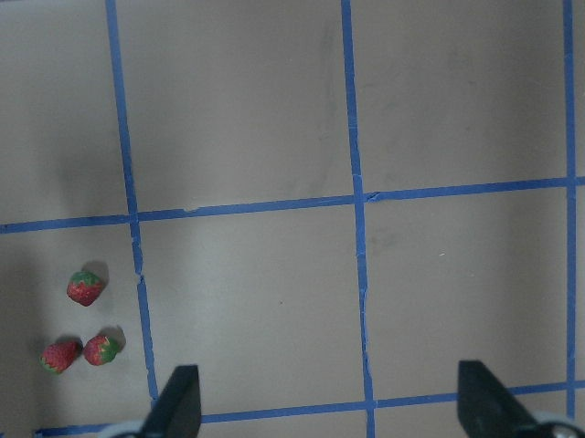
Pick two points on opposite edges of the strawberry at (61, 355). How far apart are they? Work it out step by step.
Real size ≈ 2.9 cm
Edges: (51, 345), (70, 364)
Size in the image = sqrt((70 - 51)^2 + (364 - 345)^2) = 27 px
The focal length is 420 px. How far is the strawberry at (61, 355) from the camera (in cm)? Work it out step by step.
Distance = focal length * real size / size in the image = 420 * 2.9 / 27 = 45.1 cm
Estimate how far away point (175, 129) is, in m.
0.447
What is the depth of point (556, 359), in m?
0.485
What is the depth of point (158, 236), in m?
0.459
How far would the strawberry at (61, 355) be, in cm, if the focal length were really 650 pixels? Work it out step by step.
Distance = focal length * real size / size in the image = 650 * 2.9 / 27 = 69.8 cm
